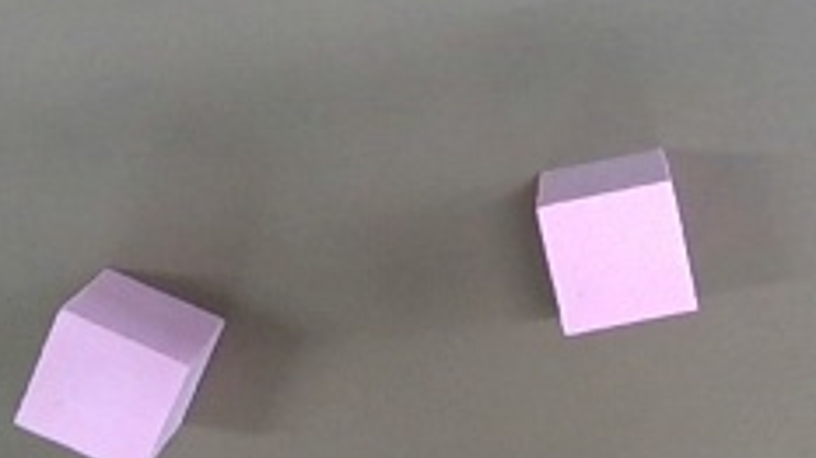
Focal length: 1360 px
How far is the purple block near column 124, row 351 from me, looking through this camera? 60.0 centimetres
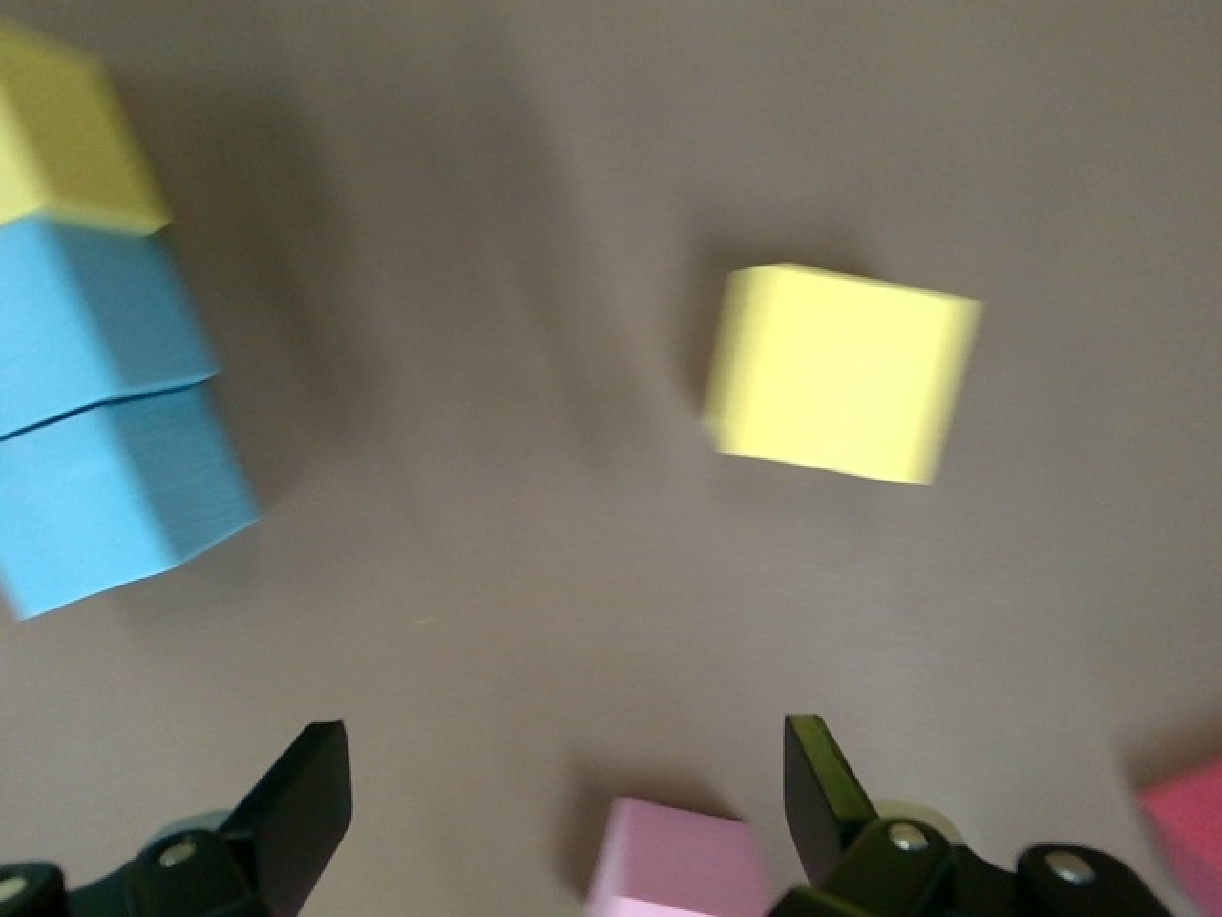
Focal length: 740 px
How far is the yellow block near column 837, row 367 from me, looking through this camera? 23.2 centimetres
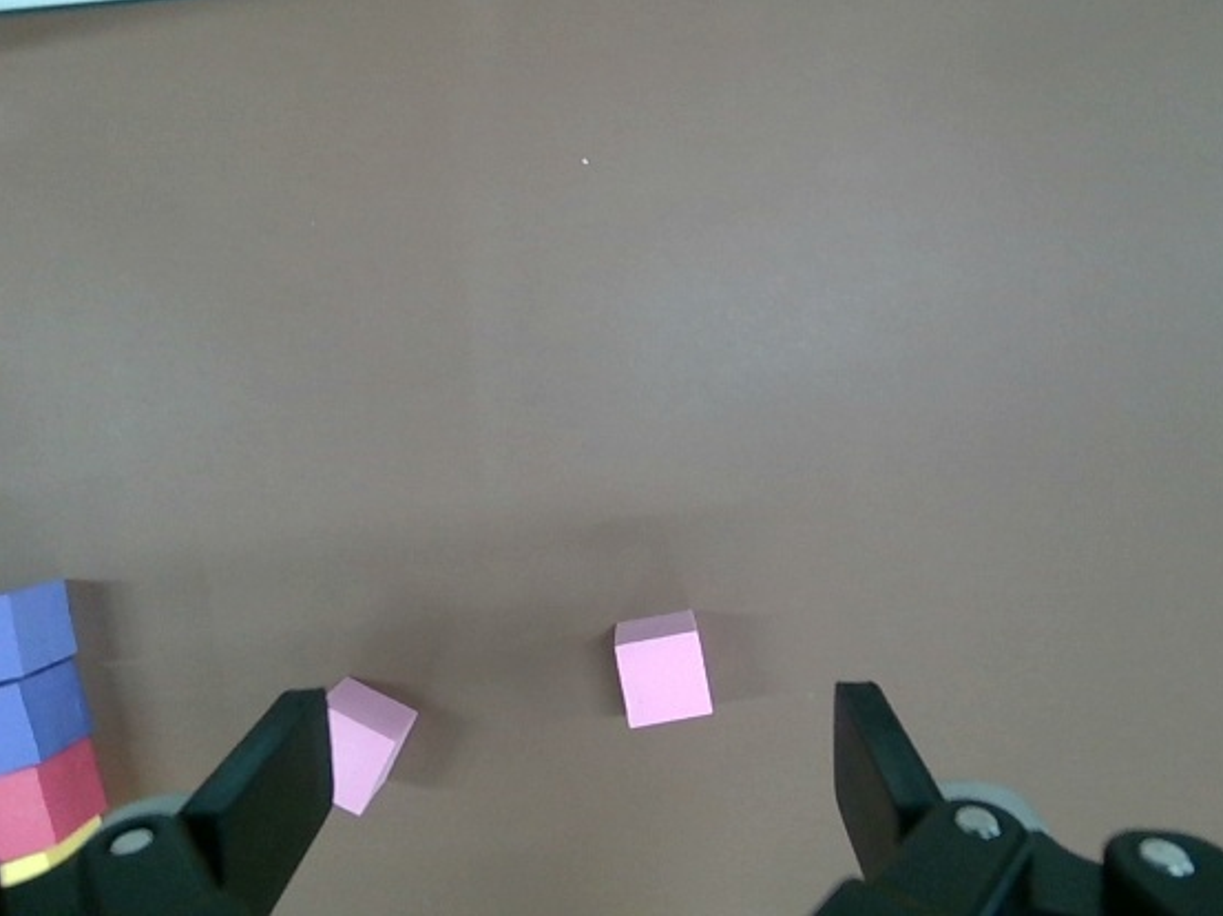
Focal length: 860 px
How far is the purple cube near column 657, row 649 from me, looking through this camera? 60.6 centimetres
